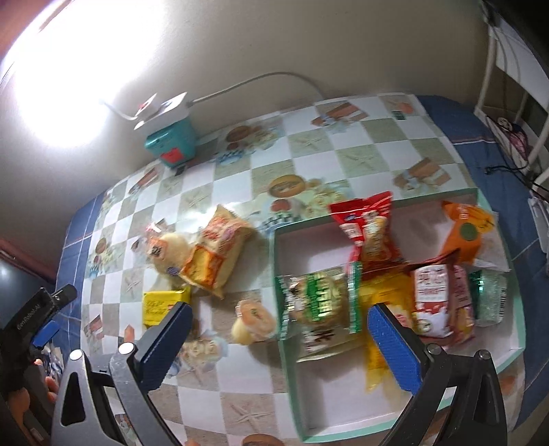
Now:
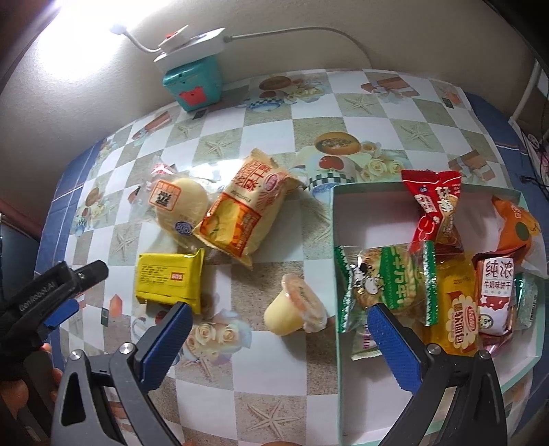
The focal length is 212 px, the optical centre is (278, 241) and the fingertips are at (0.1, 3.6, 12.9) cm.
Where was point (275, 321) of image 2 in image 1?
[236, 335]
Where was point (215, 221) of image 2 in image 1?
[193, 265]
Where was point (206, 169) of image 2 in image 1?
[187, 223]
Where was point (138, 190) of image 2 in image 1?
[138, 241]
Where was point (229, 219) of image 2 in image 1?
[202, 263]
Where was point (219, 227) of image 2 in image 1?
[196, 269]
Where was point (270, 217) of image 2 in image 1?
[232, 258]
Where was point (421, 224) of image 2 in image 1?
[355, 247]
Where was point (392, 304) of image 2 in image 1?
[315, 317]
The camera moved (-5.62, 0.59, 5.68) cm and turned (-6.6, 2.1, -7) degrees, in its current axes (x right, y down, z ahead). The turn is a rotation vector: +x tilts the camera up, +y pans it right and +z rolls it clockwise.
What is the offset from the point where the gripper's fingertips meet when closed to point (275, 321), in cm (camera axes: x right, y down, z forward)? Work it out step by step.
Same point in image 1: (236, 335)
Lens distortion: small
With the camera's turn undone = (236, 335) rotated by (6.6, -2.1, 7) degrees = (220, 302)
Parallax in x = 220 − 275 = -55 px
Pixels from centre = 220 − 278 = -58 px
Depth = (focal length × move right − pixels from centre × move ahead) ÷ parallax = (212 × (-5.62) − (-58) × 5.68) ÷ (-55) = (-1191.44 − (-329.44)) ÷ (-55) = -862 ÷ (-55) = 15.7 cm
Right of the camera ≈ -0.2 cm
Down from the camera ≈ 6.2 cm
From the fingertips = (right, down, depth) − fingertips = (-0.2, 6.2, 15.7) − (0.1, 3.6, 12.9) = (-0.3, 2.6, 2.8) cm
Between the fingers? no
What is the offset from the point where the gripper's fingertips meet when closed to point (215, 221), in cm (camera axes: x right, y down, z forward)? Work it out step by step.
Same point in image 1: (193, 265)
Lens distortion: too large to triangulate
Depth ≈ 17.9 cm
Right of the camera ≈ -5.5 cm
Down from the camera ≈ -1.8 cm
From the fingertips = (right, down, depth) − fingertips = (-5.5, -1.8, 17.9) − (0.1, 3.6, 12.9) = (-5.6, -5.4, 5.0) cm
Between the fingers? no
